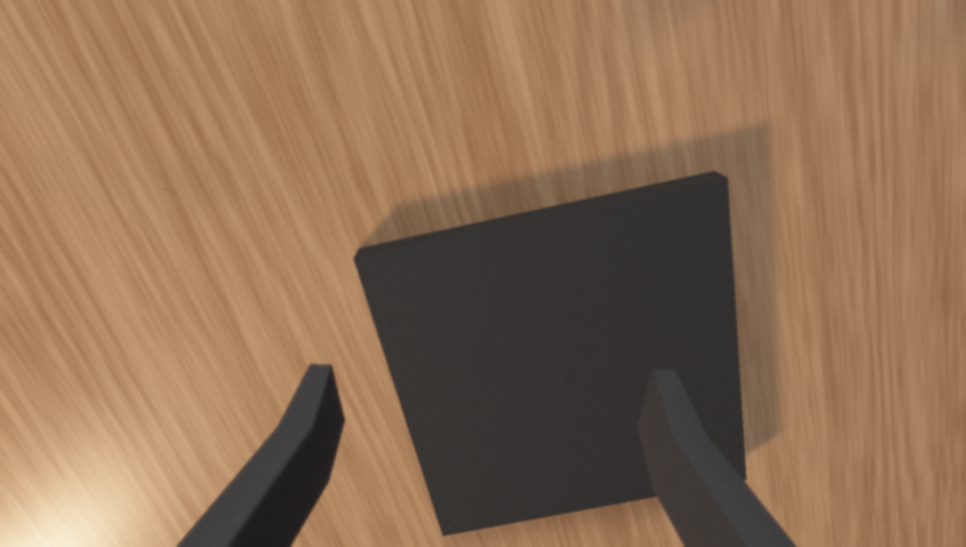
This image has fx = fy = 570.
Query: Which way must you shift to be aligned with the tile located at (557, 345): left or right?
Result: right
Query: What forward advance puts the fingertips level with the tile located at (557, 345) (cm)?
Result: 4.2
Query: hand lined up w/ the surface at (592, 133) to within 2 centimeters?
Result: No
